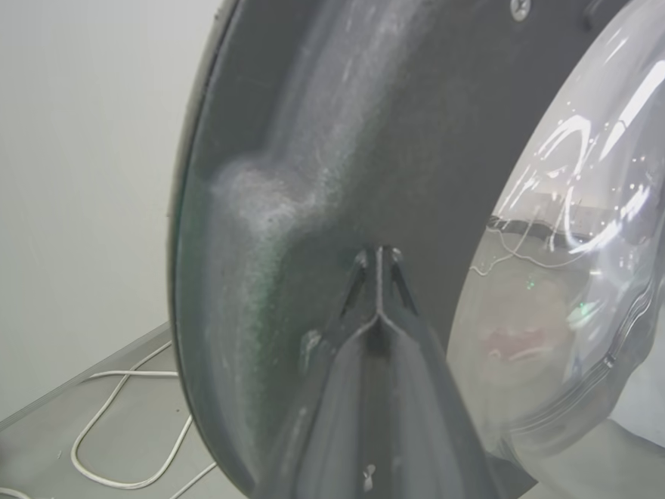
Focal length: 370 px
The distance between the lens and point column 97, row 308 is 84.2 centimeters.
The camera is separated from point column 115, row 345 by 89.6 centimeters.
In camera coordinates, point column 129, row 284 has a depth of 85.8 centimeters.
The depth of point column 57, row 342 is 80.9 centimeters.
The distance from the camera to point column 94, row 222 is 77.1 centimeters.
